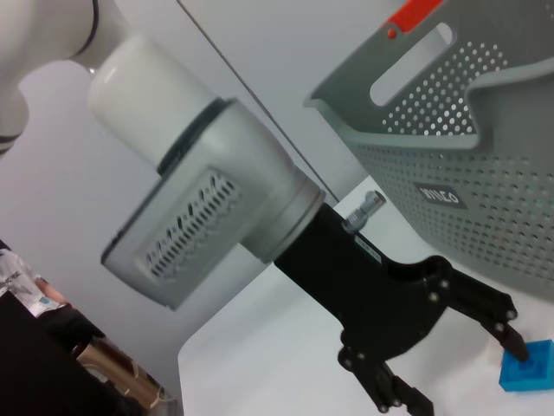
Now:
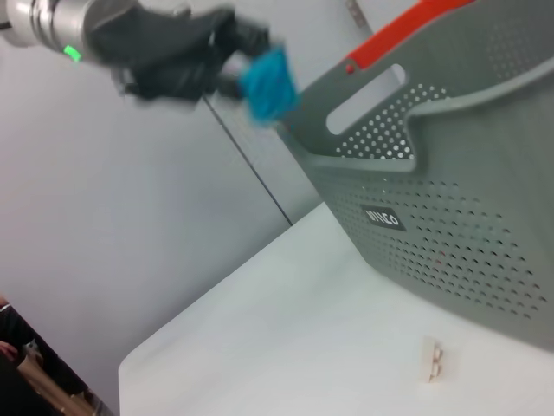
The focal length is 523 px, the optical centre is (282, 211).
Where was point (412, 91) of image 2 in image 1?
[461, 50]
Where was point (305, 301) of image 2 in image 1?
hidden
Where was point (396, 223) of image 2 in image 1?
[456, 201]
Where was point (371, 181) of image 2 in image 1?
[426, 158]
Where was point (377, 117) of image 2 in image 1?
[425, 82]
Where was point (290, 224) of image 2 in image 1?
[336, 200]
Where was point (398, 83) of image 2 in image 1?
[445, 43]
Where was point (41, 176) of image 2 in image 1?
[87, 171]
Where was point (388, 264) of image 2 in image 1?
[446, 242]
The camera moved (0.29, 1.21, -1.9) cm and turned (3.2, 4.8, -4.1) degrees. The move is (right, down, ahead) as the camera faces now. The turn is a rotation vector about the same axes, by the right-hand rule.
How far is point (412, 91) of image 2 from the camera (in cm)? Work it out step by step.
In image 1: (461, 50)
Lens distortion: small
With the camera's turn undone = (461, 50) rotated by (-3.2, -4.8, 4.1) degrees = (421, 96)
Shift in x = 421 - 412 = 9 px, too small to triangulate
Estimated depth ≈ 59.6 cm
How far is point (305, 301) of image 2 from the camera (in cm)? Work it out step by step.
In image 1: hidden, so can't triangulate
Estimated depth ≈ 58.9 cm
